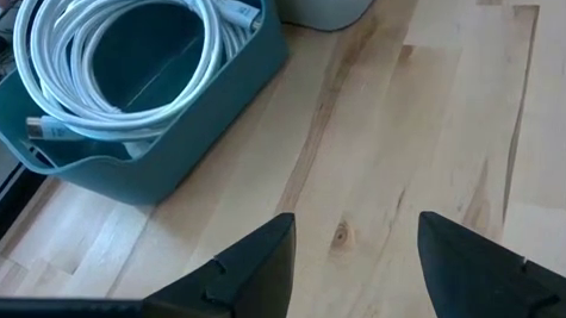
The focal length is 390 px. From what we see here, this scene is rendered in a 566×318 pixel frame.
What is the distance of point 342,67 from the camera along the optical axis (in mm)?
294

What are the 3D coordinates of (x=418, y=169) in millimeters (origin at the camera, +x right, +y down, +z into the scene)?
(82, 6, 226)

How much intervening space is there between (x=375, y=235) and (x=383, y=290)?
3.1 cm

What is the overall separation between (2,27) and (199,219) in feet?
9.922

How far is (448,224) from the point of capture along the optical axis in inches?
3.61

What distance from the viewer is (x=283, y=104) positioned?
297 mm

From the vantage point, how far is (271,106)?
0.985 ft

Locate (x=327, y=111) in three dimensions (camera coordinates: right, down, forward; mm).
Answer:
(32, -34, 277)

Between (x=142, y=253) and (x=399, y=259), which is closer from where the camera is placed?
(x=399, y=259)

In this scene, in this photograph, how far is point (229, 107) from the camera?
0.287 metres

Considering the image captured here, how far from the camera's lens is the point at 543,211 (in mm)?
187

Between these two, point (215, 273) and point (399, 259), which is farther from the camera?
point (399, 259)

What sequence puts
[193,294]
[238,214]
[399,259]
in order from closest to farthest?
[193,294] → [399,259] → [238,214]

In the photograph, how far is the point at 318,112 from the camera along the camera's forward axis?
0.918ft

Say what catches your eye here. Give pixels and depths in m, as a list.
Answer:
- glossy white coil [124,42]: 0.336 m

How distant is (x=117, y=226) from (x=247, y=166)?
108 mm

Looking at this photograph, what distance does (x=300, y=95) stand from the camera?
0.968 ft

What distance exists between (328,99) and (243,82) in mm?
63
